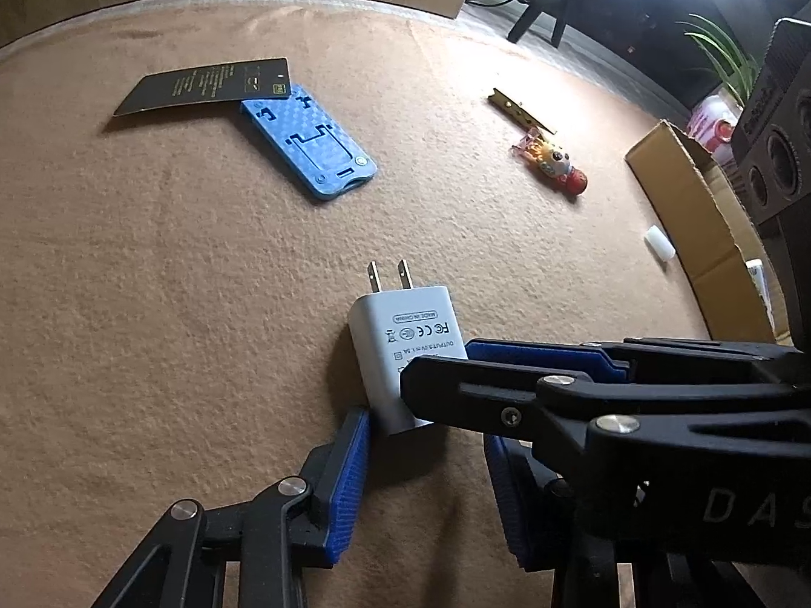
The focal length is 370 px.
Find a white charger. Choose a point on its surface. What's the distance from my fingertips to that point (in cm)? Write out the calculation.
Where the fingertips would meet: pixel (428, 413), depth: about 13.1 cm
White charger: pixel (396, 326), depth: about 12.2 cm
Forward = object depth - fingertip depth = 12.2 - 13.1 = -0.9 cm
Right of the fingertips: about -1.1 cm
Down from the fingertips: about -3.1 cm
Straight-line distance = sqrt(forward^2 + right^2 + down^2) = sqrt((-0.9)^2 + (-1.1)^2 + (-3.1)^2) = 3.4 cm
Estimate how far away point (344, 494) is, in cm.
8.0
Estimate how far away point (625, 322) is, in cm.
21.5
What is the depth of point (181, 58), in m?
0.15
